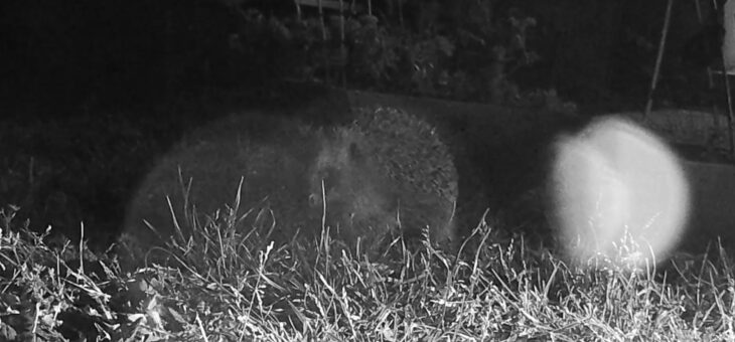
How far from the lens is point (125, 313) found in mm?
3500

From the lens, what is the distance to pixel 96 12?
5930 mm

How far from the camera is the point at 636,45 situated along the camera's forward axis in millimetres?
6582

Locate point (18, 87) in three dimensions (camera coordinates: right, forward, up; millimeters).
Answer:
(-1845, 5941, 445)

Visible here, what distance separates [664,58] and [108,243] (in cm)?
362

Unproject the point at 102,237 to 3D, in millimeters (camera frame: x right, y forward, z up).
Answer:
(-1063, 4500, -268)

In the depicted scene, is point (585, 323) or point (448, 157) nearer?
point (585, 323)

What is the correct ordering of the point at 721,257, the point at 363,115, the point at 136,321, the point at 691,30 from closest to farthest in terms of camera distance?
the point at 136,321 → the point at 721,257 → the point at 363,115 → the point at 691,30

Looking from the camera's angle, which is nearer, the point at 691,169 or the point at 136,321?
the point at 136,321

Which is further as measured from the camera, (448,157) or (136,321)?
(448,157)

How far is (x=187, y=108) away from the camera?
5.58m

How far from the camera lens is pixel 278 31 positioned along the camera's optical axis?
592cm

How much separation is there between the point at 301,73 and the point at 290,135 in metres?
0.64

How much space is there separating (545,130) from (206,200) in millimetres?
1870

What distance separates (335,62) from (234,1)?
0.67 meters

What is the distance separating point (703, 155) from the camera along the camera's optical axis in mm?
6164

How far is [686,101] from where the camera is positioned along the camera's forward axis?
21.5 feet

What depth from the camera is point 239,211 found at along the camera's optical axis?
4.80 meters

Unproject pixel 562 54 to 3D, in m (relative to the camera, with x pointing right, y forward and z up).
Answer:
(1.13, 6.50, 0.67)

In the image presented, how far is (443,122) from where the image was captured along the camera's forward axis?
5.66m

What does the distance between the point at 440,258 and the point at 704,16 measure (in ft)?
11.1

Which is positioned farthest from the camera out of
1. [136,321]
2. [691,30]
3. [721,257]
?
[691,30]

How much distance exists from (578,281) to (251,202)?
1.55m
